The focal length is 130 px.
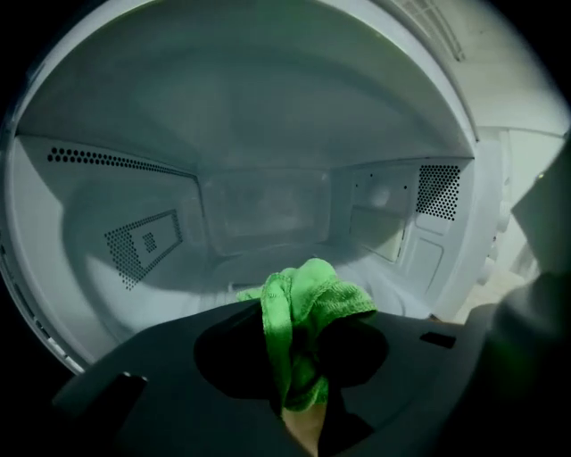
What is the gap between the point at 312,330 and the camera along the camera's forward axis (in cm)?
8.5

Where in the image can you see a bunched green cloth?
(301, 307)

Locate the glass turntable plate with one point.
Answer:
(224, 268)

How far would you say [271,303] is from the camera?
8.5cm

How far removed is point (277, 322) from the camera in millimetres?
80

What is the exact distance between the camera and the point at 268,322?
8.0 cm

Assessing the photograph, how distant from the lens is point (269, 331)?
7.9cm
